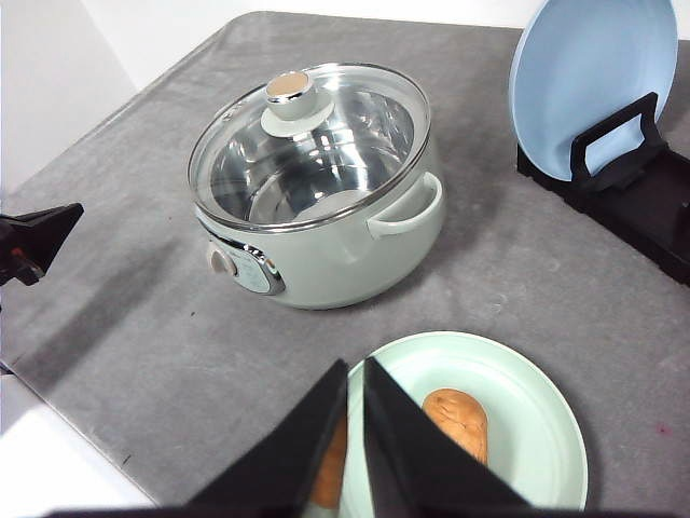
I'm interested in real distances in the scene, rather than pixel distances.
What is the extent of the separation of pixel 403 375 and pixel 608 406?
16.2cm

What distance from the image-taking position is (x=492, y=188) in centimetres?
55.6

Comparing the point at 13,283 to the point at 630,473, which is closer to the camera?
the point at 630,473

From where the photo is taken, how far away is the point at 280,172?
1.812 ft

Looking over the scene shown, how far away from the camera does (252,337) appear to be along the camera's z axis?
1.652 feet

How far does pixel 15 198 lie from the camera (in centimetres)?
78.4

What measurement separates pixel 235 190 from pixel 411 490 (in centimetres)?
47.4

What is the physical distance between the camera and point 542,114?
1.600 feet

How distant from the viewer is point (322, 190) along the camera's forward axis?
23.22 inches

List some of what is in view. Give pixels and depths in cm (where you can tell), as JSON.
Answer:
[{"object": "lid", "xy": [313, 140]}, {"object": "green plate", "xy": [539, 442], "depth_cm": 37.0}]

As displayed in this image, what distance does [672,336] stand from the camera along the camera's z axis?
1.331 ft

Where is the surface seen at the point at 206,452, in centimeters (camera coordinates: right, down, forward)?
(-13.2, 17.4, 43.6)

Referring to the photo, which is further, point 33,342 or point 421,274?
point 33,342

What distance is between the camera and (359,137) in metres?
0.55

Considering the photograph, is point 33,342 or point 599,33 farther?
point 33,342

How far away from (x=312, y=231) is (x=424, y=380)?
0.16 m

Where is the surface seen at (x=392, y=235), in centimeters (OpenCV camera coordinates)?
(3.3, -1.9, 41.7)

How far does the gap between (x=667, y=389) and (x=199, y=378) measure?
41.2 cm
